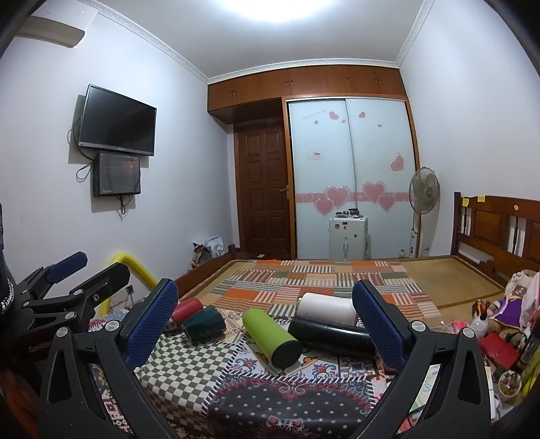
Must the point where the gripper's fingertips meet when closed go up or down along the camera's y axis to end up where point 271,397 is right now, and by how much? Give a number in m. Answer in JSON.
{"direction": "down", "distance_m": 0.241}

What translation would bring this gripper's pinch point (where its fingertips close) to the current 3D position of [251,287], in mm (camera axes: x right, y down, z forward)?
(-74, 323, 1025)

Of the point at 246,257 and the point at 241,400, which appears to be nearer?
the point at 241,400

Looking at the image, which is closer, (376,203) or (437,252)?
(437,252)

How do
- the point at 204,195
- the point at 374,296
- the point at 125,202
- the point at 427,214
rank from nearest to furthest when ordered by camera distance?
the point at 374,296, the point at 125,202, the point at 427,214, the point at 204,195

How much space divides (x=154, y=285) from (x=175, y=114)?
5.483ft

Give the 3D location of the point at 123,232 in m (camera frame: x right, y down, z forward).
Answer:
(-1.026, 0.064, 1.274)

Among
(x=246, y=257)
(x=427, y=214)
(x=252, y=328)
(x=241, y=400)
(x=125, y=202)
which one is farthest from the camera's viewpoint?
(x=246, y=257)

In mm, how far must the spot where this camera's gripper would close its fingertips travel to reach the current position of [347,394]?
293

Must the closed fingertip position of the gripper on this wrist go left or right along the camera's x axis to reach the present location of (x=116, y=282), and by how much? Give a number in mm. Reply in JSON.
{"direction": "left", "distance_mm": 108}

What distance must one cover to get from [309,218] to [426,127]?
171.0 centimetres

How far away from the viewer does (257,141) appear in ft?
9.776

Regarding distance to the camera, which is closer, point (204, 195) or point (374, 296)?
point (374, 296)

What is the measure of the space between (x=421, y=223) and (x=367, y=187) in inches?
29.24

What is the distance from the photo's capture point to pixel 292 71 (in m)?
2.065

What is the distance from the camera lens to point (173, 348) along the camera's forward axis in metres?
0.376

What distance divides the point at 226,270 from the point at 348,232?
1.154 m

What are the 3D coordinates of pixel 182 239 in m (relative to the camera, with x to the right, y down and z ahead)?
(-0.827, 0.162, 2.012)

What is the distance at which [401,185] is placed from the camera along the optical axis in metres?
1.948

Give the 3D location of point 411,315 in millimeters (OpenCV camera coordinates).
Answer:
(622, 385, 653)

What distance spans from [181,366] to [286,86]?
2.685 meters

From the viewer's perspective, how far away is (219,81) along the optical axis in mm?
2295

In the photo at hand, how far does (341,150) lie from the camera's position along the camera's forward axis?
6.931 ft

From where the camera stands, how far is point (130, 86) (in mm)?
1159

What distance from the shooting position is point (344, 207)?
2190mm

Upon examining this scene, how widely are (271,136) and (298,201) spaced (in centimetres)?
121.6

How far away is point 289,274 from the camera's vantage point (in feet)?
4.333
